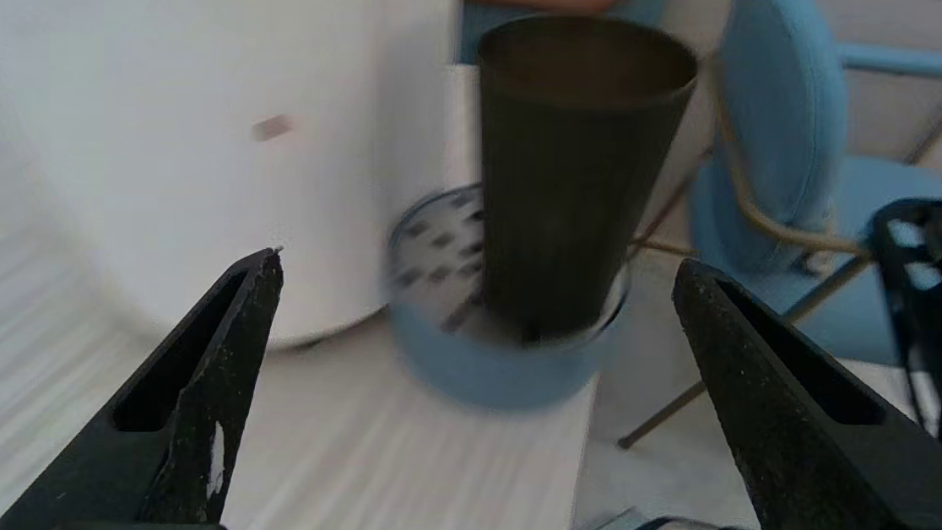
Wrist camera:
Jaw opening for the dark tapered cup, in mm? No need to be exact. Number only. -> 66
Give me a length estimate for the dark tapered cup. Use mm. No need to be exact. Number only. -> 132
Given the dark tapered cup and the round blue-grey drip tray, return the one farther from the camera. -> round blue-grey drip tray
